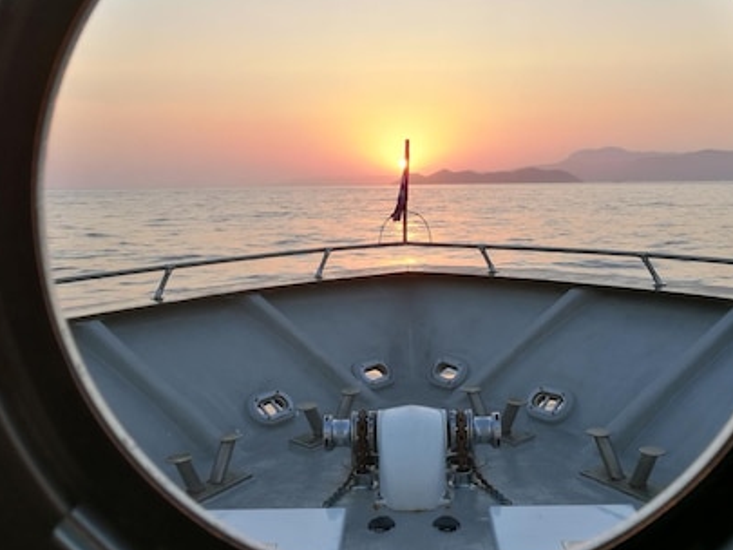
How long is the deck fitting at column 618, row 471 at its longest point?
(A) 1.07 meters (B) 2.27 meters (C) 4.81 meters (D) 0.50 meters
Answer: D
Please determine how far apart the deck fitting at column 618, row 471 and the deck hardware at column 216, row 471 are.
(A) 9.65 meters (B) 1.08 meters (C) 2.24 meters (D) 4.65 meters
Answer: C
